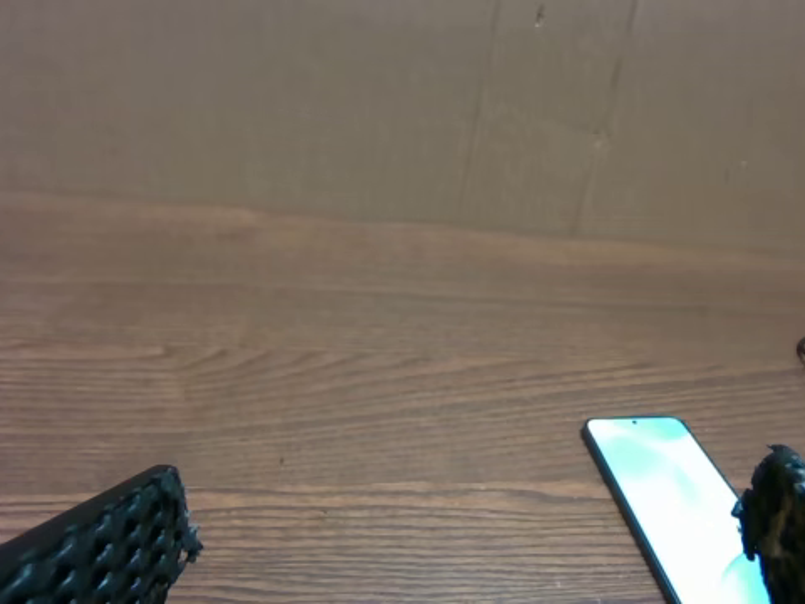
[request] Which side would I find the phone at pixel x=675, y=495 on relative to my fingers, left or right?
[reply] Right.
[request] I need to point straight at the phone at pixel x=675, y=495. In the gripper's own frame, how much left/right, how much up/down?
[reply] 5.2 inches right, then 6.7 inches down.
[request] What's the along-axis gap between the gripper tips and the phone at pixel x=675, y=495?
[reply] Approx. 6.6 inches.
